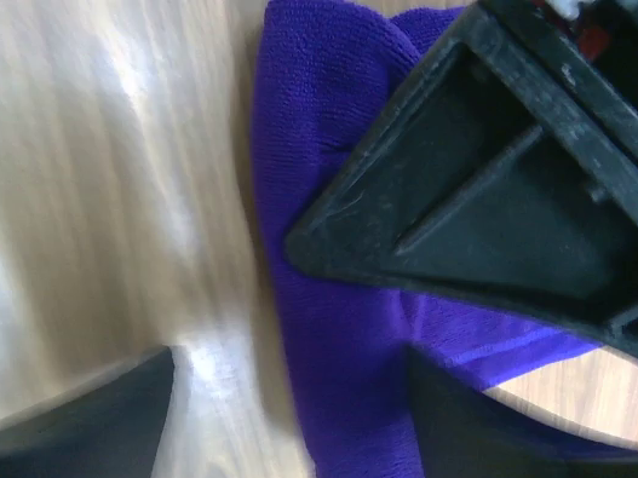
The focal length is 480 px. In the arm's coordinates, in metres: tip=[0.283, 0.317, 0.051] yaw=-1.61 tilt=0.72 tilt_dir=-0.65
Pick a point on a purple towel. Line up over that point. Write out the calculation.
Purple towel: at (333, 59)
Going straight down, the gripper lands at: (288, 355)
Offset right in the picture ≈ 0.010 m
Offset up in the picture ≈ 0.083 m
Picture right, in the arm's axes = (cos(yaw), sin(yaw)) = (cos(-1.61), sin(-1.61)) = (-0.039, -0.999)
Picture up, in the arm's axes = (-sin(yaw), cos(yaw)) = (0.999, -0.039)
Move = offset right × picture right + offset up × picture up = 0.010 × (-0.039, -0.999) + 0.083 × (0.999, -0.039) = (0.083, -0.013) m
New position = tip + move = (0.283, 0.317) + (0.083, -0.013) = (0.366, 0.304) m
Distance to move = √(0.083² + (-0.013)²) = 0.084 m
Lined up already (within 0.02 m)? 0.084 ≥ 0.02, so no
